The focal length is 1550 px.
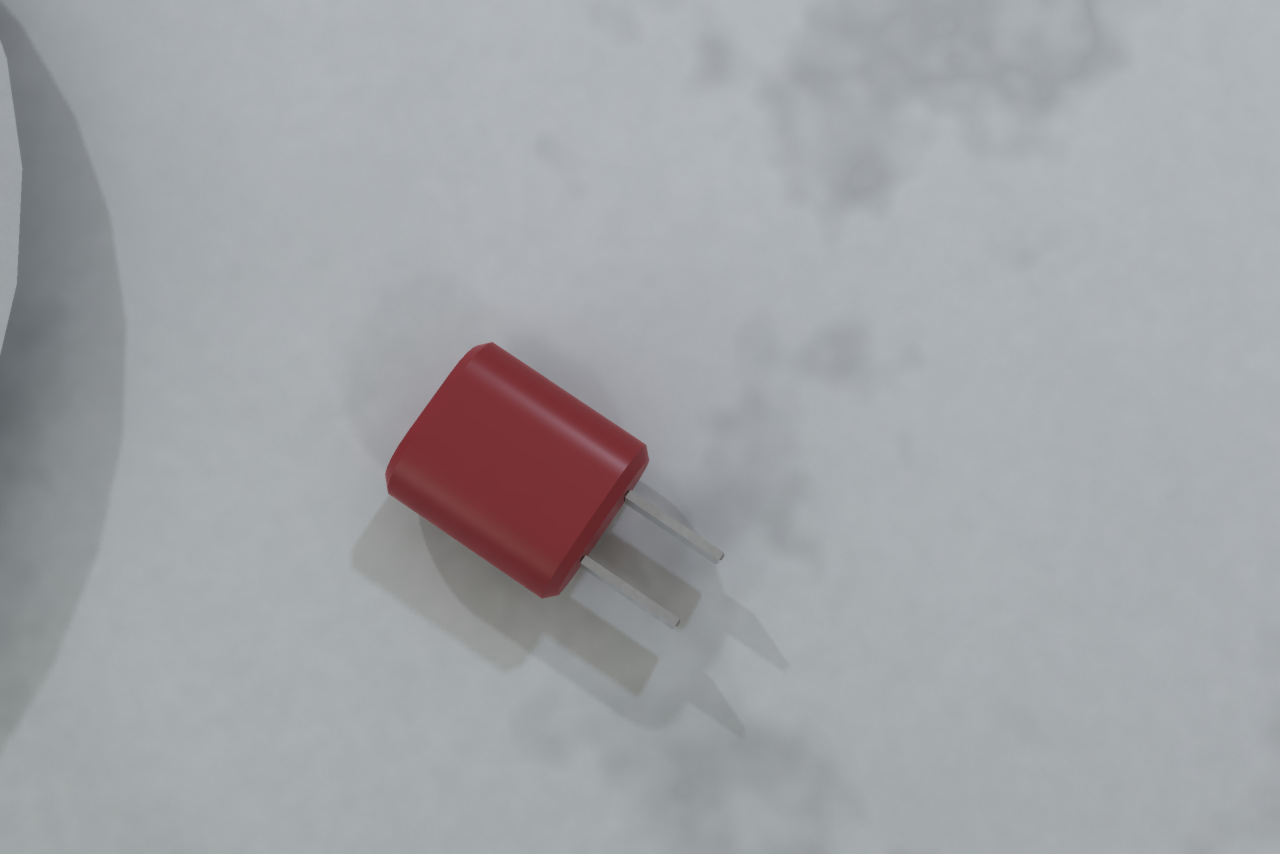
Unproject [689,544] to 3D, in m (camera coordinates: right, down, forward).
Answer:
(0.008, 0.019, 0.252)

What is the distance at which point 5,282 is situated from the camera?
248 millimetres

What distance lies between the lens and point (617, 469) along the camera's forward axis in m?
0.243

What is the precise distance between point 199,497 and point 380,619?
0.037 meters

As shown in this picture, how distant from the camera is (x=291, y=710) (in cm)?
25.3

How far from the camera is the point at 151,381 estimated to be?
0.864 ft

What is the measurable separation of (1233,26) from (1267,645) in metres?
0.111

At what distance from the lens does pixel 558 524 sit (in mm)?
241

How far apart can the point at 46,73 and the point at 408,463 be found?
10.1cm

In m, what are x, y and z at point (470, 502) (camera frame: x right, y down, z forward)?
(-0.026, 0.012, 0.242)

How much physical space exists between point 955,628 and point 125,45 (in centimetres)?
17.6

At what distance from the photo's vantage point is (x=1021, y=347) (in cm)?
26.9

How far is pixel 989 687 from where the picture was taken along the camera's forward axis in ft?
0.845

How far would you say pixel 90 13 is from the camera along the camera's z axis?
0.905 ft

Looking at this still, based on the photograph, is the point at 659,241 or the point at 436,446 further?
the point at 659,241

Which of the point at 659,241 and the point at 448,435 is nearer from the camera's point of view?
the point at 448,435
